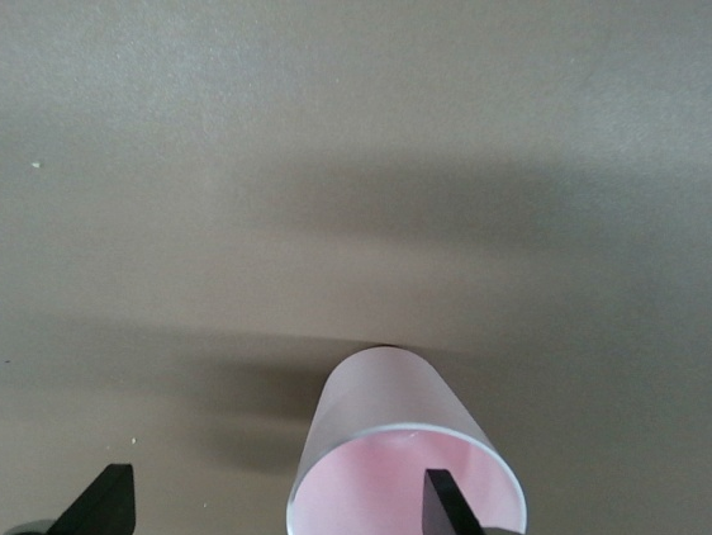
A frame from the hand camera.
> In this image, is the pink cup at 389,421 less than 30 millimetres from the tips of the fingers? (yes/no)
No
